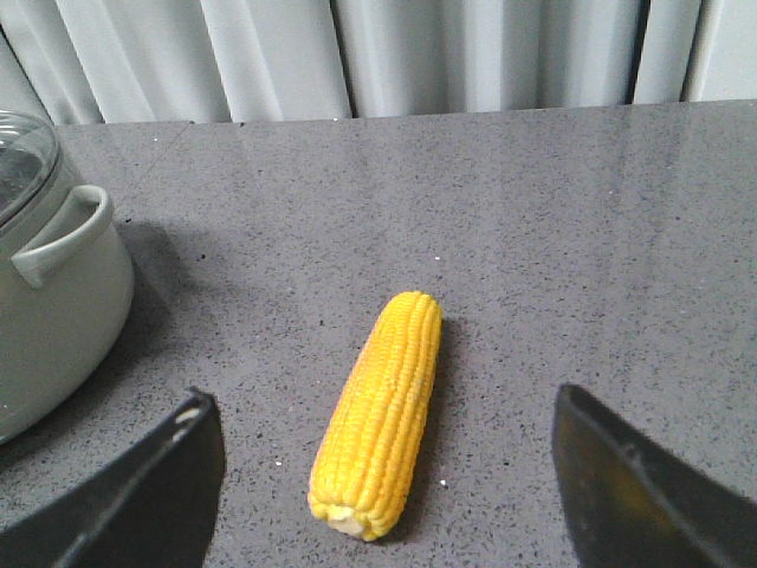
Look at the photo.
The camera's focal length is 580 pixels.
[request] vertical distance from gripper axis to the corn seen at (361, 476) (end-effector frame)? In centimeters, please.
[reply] Down by 12.0 cm.
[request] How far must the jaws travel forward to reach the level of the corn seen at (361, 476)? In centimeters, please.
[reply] 12.9 cm.
